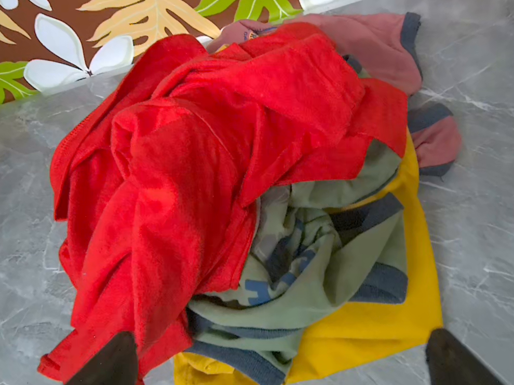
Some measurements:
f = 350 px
Where's the red cloth at (256, 116) relative to the claw, left or right? Reply in plain English.
Relative to the end effector, the red cloth at (256, 116) falls on the left.

How far sideways must you move the gripper to be aligned with the yellow cloth at (367, 332)? Reply in plain English.
Centering the tool tip on the yellow cloth at (367, 332) calls for a sideways translation of 6.9 centimetres to the right.

how far till the fingertips are even with the red cloth at (256, 116)
Reply in plain English.
Along the tool axis, the red cloth at (256, 116) sits beyond the tool tip by 15.8 centimetres.

